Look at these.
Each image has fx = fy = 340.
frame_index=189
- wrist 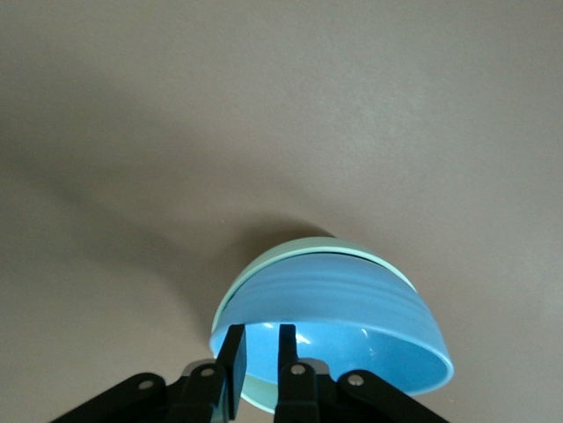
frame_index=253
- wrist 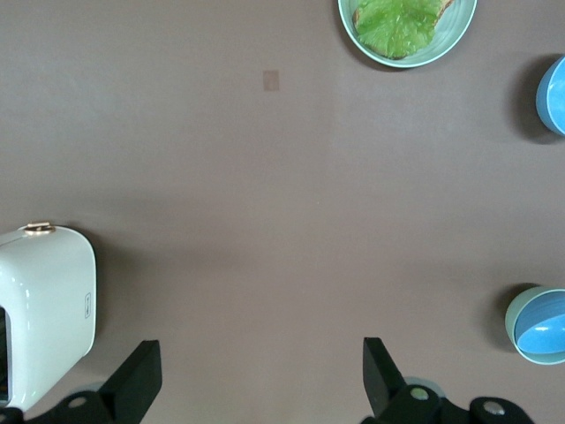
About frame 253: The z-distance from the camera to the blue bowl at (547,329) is 561 mm.
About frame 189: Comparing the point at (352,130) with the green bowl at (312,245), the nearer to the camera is the green bowl at (312,245).
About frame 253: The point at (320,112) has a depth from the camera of 526 mm.
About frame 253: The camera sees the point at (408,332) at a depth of 604 mm.
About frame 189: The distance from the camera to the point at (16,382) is 255 mm.
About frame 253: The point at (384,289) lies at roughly 586 mm from the camera.
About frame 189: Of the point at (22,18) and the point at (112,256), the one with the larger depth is the point at (112,256).
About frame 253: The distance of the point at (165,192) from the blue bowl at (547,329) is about 665 mm.
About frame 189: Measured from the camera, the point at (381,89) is 230 mm away.
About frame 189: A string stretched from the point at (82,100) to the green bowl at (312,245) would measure 167 mm.
